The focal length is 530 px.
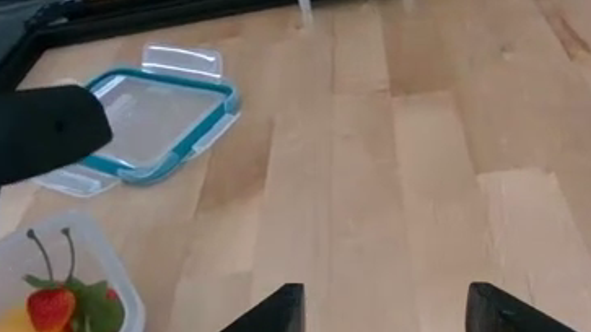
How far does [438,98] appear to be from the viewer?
15.80 inches

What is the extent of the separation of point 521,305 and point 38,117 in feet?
0.575

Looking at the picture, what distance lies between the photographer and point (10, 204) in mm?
422

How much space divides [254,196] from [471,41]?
0.236 meters

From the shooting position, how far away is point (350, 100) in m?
0.426

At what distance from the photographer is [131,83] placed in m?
0.512

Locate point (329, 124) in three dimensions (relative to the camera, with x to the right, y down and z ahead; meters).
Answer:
(0.027, -0.031, 0.407)

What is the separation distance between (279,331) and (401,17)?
0.476 meters

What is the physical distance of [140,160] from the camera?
0.418 meters

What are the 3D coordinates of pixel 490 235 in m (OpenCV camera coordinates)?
(0.112, 0.039, 0.291)

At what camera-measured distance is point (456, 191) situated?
32.4 cm

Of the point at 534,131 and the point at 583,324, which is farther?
the point at 534,131

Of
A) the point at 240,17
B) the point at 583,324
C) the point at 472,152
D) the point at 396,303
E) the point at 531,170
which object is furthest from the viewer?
the point at 240,17

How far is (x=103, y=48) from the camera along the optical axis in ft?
1.982

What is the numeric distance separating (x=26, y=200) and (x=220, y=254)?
184mm

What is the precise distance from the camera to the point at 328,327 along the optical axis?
10.65 inches

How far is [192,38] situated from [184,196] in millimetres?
251

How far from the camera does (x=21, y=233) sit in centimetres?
30.6

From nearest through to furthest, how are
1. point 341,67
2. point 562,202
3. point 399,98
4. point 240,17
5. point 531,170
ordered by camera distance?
point 562,202, point 531,170, point 399,98, point 341,67, point 240,17

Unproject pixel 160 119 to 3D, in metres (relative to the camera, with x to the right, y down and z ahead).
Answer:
(-0.111, -0.037, 0.456)

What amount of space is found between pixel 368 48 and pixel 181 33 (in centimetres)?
22.1

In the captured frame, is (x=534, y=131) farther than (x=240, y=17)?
No

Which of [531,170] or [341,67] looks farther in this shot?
[341,67]
